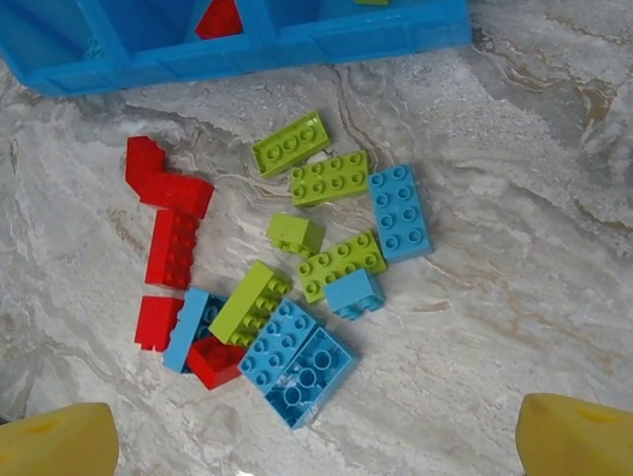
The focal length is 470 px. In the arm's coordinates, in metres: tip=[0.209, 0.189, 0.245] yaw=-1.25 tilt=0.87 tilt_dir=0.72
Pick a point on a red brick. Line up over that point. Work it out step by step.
Red brick: at (217, 13)
Spot straight below the gripper: (470, 409)
Gap right in the picture ≈ -0.182 m
Gap up in the picture ≈ 0.354 m
Picture right, in the arm's axes = (cos(yaw), sin(yaw)) = (cos(-1.25), sin(-1.25)) = (0.315, -0.949)
Picture up, in the arm's axes = (-sin(yaw), cos(yaw)) = (0.949, 0.315)
Move = gap right · picture right + gap up · picture up = -0.182 · (0.315, -0.949) + 0.354 · (0.949, 0.315) = (0.279, 0.284) m
Goal = tip + move = (0.209, 0.189) + (0.279, 0.284) = (0.488, 0.473) m
Length of the move = √(0.279² + 0.284²) = 0.398 m
Lined up already (within 0.02 m)? 0.398 ≥ 0.02, so no
